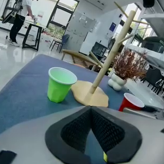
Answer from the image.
Q: Relative to the camera, is the green cup at (x=61, y=84) nearer than the surface at (x=32, y=25)? (yes/no)
A: Yes.
Q: Not the pixel distance, the real one: how far is the mug tree at (x=114, y=53) from the surface at (x=32, y=25)? Tell me briefly.
A: Approximately 244 centimeters.
Q: Depth-wise, the surface at (x=103, y=48) or the mug tree at (x=114, y=53): which comes first? Tell me briefly.
A: The mug tree at (x=114, y=53), by the look of it.
Q: depth from camera for the surface at (x=19, y=108)
Tell me briefly.
A: Its depth is about 15 centimeters.
